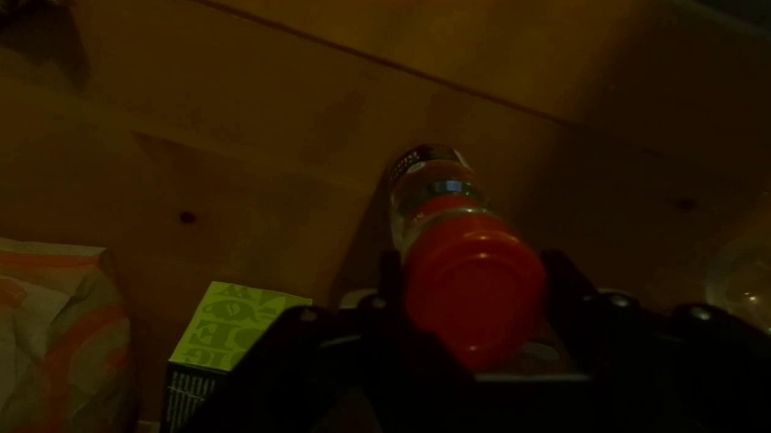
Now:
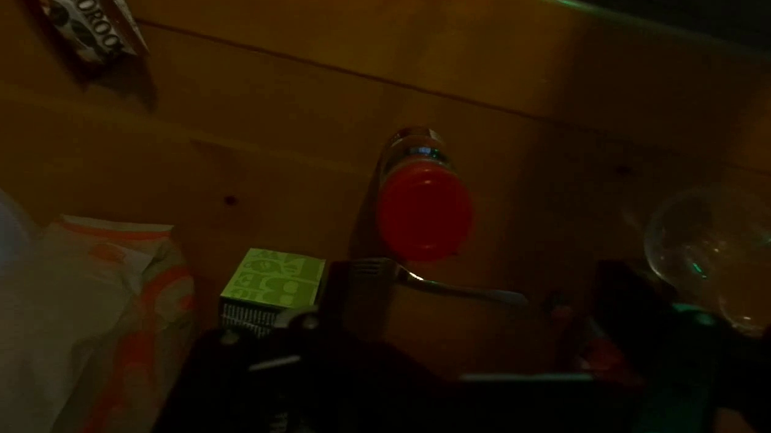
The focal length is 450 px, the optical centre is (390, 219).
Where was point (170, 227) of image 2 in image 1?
[100, 251]
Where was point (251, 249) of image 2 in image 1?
[213, 284]
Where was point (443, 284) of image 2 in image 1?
hidden
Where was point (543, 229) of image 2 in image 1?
[587, 270]
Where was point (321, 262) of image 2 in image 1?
[306, 302]
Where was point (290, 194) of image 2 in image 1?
[271, 213]
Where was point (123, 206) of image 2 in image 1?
[31, 218]
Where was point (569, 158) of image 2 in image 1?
[630, 186]
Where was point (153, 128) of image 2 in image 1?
[80, 112]
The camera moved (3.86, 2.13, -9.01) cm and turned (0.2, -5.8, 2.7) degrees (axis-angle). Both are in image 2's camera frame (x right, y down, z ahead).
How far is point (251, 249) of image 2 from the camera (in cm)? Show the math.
Match in image 1: (213, 284)
Lens distortion: small
Without the rotation = (213, 284) rotated by (-0.2, 5.8, -2.7) degrees = (267, 290)
Shift in y = 290 - 249 = 41 px
Pixels from centre = 290 - 219 = 71 px
Depth = (focal length * move down - pixels from centre * move ahead) / shift = (450 * 2.13 - 71 * (-9.01)) / 41 = (958.5 - (-639.71)) / 41 = 1598.21 / 41 = 39.0 cm
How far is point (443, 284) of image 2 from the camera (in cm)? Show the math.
Match in image 1: hidden, so can't triangulate
Depth by eye ≈ 41.3 cm
